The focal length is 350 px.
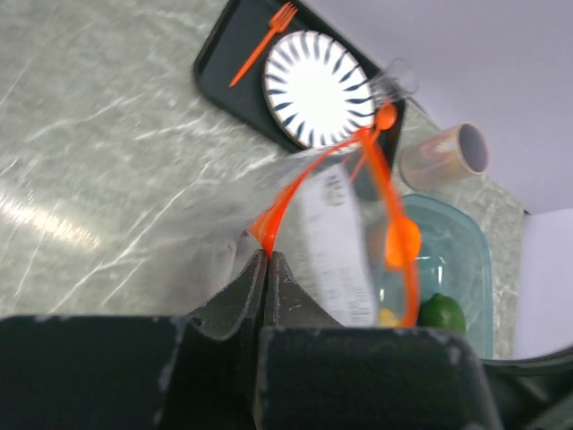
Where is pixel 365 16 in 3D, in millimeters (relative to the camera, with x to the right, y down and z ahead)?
(127, -316, 548)

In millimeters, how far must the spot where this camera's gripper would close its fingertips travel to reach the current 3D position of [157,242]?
279

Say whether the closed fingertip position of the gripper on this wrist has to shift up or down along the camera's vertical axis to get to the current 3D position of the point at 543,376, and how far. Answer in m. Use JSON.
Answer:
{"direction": "down", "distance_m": 0.062}

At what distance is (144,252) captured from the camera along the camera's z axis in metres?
0.38

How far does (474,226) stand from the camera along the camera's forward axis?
1.878 ft

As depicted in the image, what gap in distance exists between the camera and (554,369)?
6.75 inches

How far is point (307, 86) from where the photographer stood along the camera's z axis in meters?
0.54

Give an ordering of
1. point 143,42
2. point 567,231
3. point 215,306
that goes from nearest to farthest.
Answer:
point 215,306 → point 143,42 → point 567,231

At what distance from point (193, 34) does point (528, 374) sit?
1.621 feet

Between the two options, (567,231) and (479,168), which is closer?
(479,168)

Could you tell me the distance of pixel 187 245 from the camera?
0.41 meters

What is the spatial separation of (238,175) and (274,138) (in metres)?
0.08

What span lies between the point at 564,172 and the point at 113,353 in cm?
88.5

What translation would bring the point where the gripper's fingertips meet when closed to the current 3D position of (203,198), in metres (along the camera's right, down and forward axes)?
(-0.094, -0.041, 0.279)

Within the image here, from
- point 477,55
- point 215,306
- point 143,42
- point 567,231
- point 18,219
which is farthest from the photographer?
point 567,231

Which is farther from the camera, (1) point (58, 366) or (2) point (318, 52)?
(2) point (318, 52)

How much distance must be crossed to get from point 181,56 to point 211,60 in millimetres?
40

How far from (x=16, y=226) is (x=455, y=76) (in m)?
0.65

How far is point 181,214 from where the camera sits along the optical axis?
41.1cm

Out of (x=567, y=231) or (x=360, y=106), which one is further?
(x=567, y=231)

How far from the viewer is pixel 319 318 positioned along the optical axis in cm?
8.0

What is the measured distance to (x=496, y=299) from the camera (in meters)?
0.71

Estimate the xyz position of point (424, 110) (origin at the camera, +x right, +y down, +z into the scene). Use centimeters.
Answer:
(27.2, -20.8, 67.9)

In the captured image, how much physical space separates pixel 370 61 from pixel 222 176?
350mm

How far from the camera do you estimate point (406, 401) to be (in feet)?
0.10

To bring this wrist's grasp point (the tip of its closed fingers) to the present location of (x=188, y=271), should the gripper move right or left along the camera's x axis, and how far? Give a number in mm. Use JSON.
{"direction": "left", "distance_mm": 106}

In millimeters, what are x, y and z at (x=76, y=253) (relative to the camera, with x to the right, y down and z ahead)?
(-210, 37, 350)
